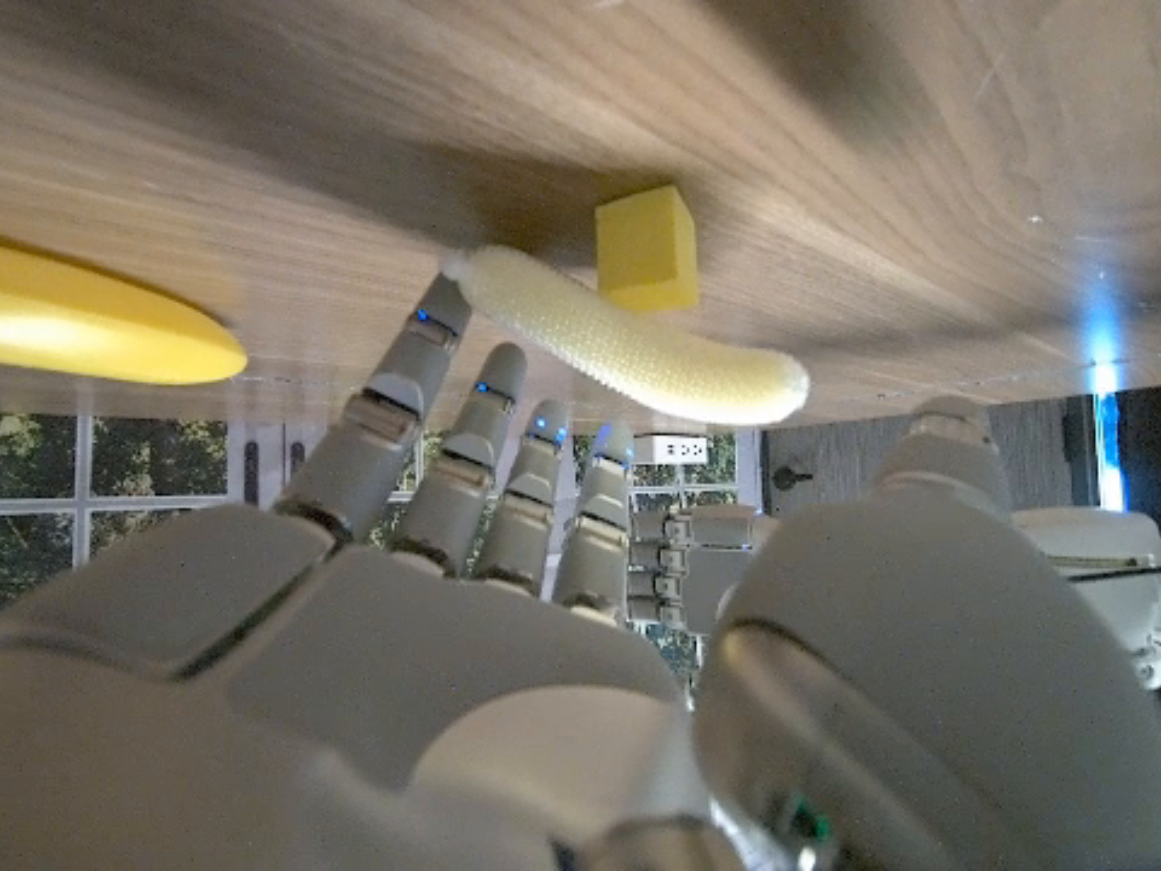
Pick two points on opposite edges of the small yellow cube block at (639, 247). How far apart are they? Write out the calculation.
Real size ≈ 2.9 cm
Endpoints: (596, 247), (697, 247)
Apparent size = 697 - 596 = 101 px
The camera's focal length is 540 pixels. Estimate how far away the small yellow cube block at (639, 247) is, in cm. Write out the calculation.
Depth = focal length * real size / apparent size = 540 * 2.9 / 101 = 15.5 cm
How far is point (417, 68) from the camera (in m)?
0.111
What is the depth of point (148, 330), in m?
0.206
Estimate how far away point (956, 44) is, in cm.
11.0
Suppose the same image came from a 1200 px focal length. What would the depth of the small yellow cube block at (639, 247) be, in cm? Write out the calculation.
Depth = focal length * real size / apparent size = 1200 * 2.9 / 101 = 34.5 cm
